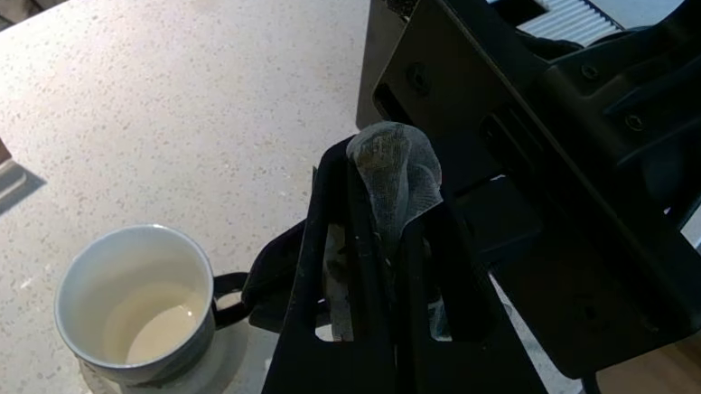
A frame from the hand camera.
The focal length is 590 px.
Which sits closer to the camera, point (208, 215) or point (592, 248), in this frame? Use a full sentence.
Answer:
Comparing point (208, 215) with point (592, 248), the nearer to the camera is point (592, 248).
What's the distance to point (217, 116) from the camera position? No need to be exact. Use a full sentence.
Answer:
In camera coordinates, point (217, 116) has a depth of 53 cm.
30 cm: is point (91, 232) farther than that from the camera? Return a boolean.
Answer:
True
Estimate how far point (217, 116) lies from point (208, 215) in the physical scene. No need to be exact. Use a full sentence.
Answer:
From point (208, 215) to point (217, 116) it is 10 cm.
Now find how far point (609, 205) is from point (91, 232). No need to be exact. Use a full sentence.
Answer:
The distance of point (91, 232) from point (609, 205) is about 41 cm.
